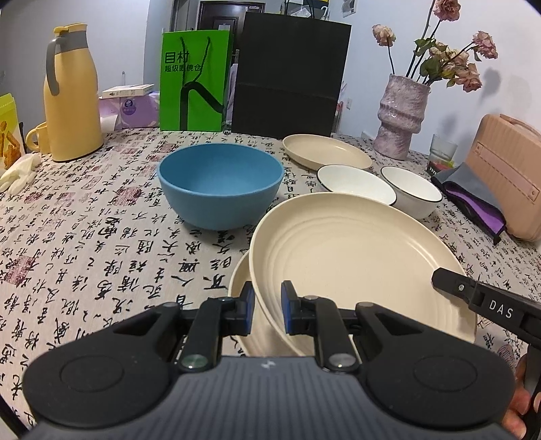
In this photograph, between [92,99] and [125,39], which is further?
[125,39]

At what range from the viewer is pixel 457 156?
2.496ft

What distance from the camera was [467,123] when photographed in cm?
68.6

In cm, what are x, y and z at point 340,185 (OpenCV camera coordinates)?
(11.0, -6.1, 37.8)

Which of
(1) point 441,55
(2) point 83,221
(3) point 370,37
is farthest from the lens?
(3) point 370,37

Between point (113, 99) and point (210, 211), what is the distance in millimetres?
606

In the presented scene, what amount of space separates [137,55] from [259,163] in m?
2.931

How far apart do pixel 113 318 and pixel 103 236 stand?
130mm

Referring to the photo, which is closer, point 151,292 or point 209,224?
point 151,292

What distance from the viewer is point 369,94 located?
5.037 feet

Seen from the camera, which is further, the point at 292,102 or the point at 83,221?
the point at 292,102

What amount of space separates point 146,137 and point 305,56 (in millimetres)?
448

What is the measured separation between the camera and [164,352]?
0.069 metres

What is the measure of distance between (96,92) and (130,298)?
20.75 inches

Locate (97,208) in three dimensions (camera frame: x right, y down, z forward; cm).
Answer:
(-25.9, -2.5, 31.8)

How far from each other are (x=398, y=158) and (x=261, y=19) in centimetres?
55.1

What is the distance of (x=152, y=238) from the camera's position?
0.940 feet

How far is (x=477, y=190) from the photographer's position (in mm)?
439

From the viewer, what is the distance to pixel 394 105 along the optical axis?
0.595 meters

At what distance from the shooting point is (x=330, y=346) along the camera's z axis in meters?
0.066

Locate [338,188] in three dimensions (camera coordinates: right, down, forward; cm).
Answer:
(10.7, -5.7, 37.6)

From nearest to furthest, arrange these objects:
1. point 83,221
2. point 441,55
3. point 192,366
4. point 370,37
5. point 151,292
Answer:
1. point 192,366
2. point 151,292
3. point 83,221
4. point 441,55
5. point 370,37

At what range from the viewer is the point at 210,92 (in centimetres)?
58.0
